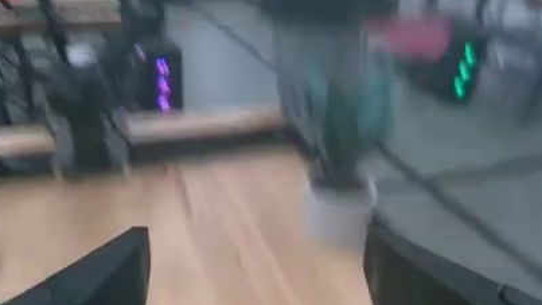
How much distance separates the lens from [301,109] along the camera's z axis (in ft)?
1.859

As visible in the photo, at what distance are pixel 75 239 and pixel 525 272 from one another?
77.06 inches

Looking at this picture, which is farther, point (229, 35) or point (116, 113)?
point (229, 35)

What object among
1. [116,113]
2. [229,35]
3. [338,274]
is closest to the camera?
[338,274]

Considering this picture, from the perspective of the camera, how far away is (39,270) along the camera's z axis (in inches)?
19.39

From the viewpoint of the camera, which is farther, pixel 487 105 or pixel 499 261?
pixel 487 105

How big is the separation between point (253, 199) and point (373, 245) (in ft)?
1.883

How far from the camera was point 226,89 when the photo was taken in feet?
11.547

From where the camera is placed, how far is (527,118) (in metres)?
3.487

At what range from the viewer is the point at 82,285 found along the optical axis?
71 millimetres

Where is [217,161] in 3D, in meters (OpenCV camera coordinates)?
(-0.097, 0.017, 0.769)

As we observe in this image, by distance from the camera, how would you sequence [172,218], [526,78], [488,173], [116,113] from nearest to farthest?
[172,218]
[116,113]
[488,173]
[526,78]

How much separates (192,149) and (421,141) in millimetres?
2530

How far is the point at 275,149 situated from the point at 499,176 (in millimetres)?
2265

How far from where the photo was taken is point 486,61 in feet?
11.546

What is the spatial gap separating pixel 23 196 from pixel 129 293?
2.118 feet

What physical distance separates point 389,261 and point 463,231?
89.48 inches

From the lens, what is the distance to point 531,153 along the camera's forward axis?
2.967 meters

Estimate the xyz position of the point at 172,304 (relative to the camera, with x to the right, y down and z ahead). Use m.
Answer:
(-0.111, 0.171, 0.469)

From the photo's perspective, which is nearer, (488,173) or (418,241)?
(418,241)

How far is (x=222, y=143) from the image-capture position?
0.805 m

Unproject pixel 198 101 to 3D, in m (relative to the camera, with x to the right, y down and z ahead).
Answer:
(-0.554, -0.380, 3.275)

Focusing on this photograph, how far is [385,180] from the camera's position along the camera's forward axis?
8.378 ft
